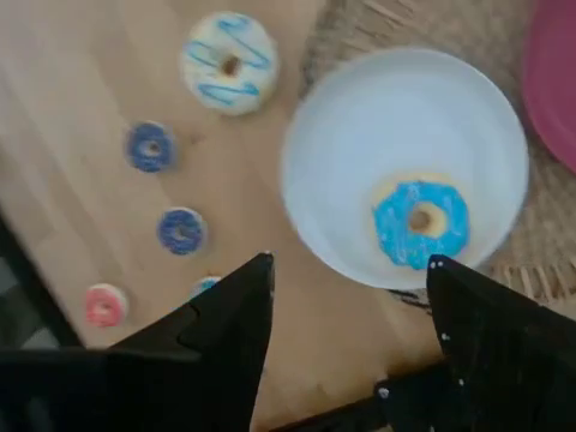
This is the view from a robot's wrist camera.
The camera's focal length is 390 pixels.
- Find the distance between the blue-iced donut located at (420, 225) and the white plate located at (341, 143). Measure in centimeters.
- 9.6 cm
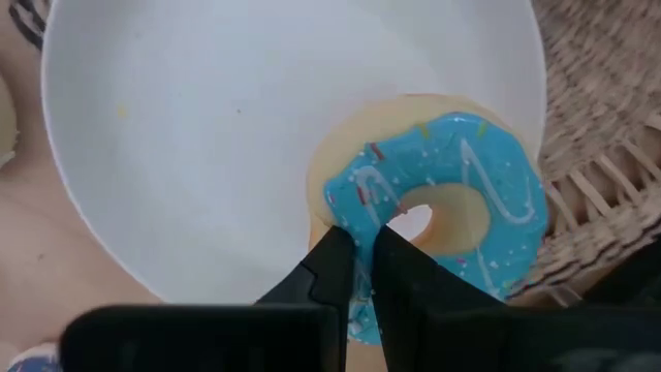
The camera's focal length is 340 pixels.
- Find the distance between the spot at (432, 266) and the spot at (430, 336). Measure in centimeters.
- 1.8 cm
